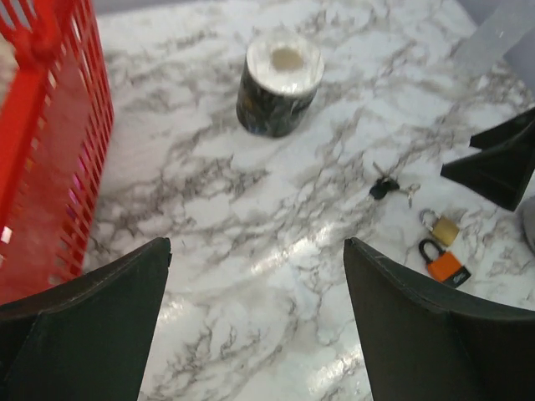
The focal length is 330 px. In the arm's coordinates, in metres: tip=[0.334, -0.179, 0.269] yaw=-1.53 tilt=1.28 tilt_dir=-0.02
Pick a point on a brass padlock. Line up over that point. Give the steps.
Brass padlock: pixel (443, 229)
Going straight down, the gripper lands at: (220, 303)
Offset right in the picture ~ 0.308 m
Offset up in the picture ~ 0.105 m
Picture right, in the arm's axes = (cos(yaw), sin(yaw)) = (cos(-1.53), sin(-1.53)) = (0.041, -0.999)
Picture up, in the arm's axes = (-sin(yaw), cos(yaw)) = (0.999, 0.041)
Move = offset right * picture right + offset up * picture up = 0.308 * (0.041, -0.999) + 0.105 * (0.999, 0.041) = (0.118, -0.303) m
Goal = tip + move = (0.334, -0.179) + (0.118, -0.303) = (0.452, -0.482) m
Length of the move = sqrt(0.118**2 + (-0.303)**2) = 0.325 m
Lined up already (within 0.02 m)? 0.325 >= 0.02, so no
